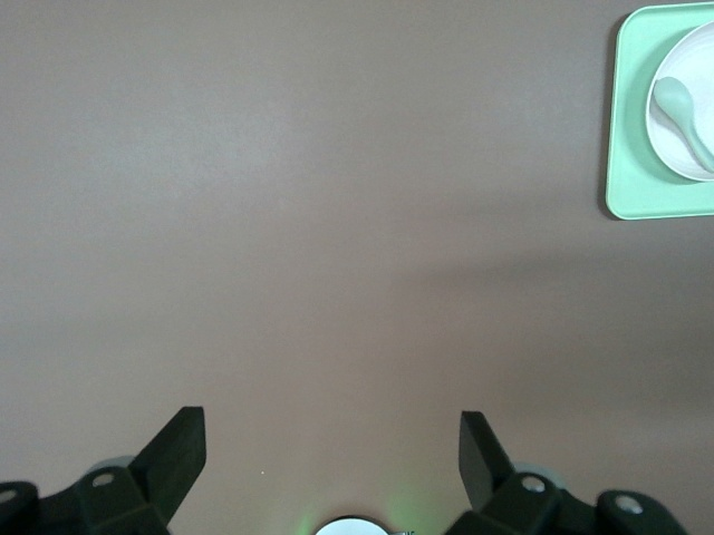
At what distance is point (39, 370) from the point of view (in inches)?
25.71

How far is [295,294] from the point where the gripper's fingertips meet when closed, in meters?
0.47

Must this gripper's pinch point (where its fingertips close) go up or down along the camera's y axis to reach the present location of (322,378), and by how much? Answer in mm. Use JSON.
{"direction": "down", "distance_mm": 99}

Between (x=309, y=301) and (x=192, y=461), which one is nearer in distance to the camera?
(x=192, y=461)

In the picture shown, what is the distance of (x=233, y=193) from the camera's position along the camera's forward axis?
0.59 meters

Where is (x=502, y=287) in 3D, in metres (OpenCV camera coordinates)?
(0.206, 0.021, 0.626)

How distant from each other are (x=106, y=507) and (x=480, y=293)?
58.3 centimetres

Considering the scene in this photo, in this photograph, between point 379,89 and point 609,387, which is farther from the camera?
point 609,387

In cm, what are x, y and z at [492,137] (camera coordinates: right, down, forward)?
(17.7, -18.1, 57.9)

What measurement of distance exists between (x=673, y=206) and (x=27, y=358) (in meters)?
0.97

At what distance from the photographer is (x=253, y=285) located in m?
0.62

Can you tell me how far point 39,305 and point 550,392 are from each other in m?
0.78

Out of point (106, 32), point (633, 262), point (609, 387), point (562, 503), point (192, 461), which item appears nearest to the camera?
point (562, 503)

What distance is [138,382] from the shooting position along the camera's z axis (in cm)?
65.9

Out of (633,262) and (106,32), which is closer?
(106,32)

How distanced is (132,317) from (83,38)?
376mm

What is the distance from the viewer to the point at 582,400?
2.190 ft

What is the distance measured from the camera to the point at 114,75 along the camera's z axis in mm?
559

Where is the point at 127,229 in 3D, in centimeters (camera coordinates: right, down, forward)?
(-32.8, -6.1, 60.5)

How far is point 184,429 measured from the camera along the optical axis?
0.13m

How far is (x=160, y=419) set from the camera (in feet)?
2.21

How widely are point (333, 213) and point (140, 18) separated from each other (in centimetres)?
34.6

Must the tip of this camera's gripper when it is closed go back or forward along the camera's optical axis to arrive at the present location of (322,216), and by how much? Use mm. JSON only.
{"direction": "forward", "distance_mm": 438}

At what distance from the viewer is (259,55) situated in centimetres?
55.4

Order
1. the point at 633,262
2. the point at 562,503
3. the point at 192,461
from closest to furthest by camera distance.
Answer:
the point at 562,503 < the point at 192,461 < the point at 633,262

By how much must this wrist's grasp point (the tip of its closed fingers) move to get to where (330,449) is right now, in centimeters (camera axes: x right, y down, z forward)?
(-3.7, 22.1, 52.2)

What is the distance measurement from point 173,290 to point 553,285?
552 millimetres
